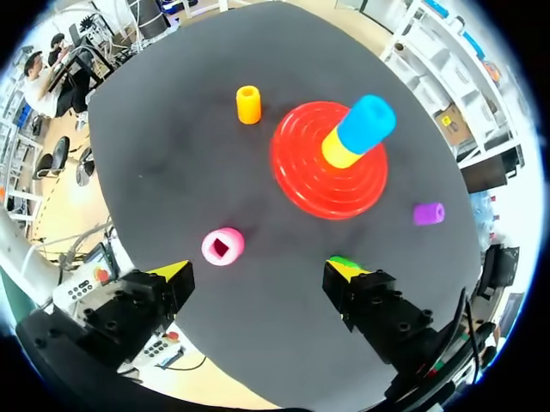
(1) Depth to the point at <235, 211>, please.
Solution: 0.228 meters
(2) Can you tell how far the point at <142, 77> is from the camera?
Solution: 0.258 meters
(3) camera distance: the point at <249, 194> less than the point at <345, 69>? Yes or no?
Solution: yes
